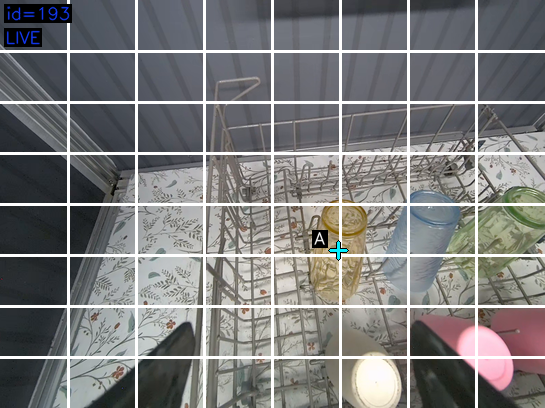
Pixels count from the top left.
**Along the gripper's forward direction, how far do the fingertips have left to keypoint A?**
approx. 0.180 metres

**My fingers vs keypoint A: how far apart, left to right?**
0.050 metres to the right

